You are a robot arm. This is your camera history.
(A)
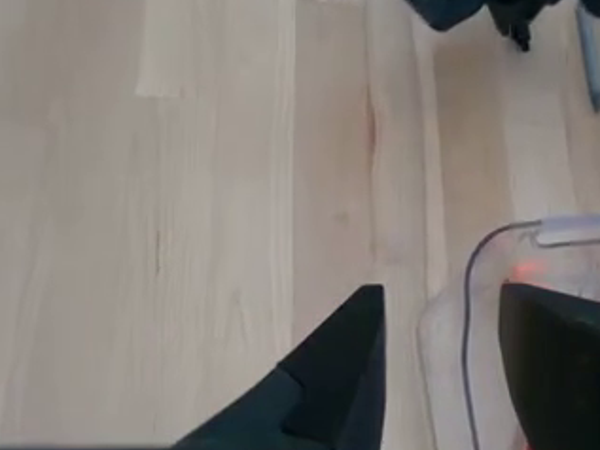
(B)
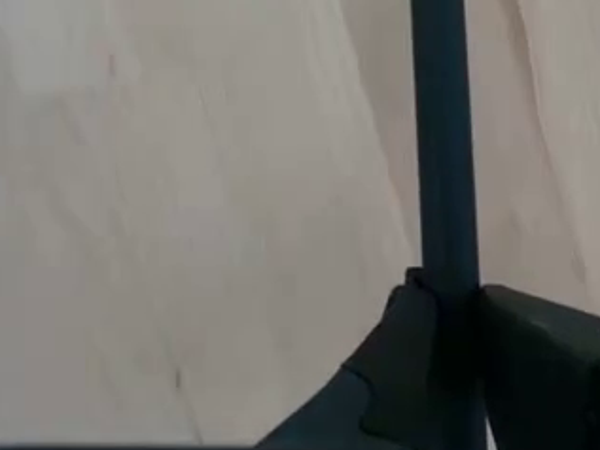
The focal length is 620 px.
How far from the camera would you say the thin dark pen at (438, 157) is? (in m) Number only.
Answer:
0.103
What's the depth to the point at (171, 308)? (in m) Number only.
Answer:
0.184
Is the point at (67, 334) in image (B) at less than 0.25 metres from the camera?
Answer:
Yes
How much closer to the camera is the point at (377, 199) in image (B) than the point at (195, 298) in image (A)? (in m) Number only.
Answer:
0.171
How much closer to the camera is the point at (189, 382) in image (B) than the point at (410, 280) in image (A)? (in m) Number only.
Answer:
0.184
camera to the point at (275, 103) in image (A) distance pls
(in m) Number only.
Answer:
0.392
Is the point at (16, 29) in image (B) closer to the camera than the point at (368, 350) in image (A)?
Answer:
No
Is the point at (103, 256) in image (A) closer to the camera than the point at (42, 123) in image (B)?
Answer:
No
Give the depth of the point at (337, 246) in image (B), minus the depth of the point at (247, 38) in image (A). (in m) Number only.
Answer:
-0.221
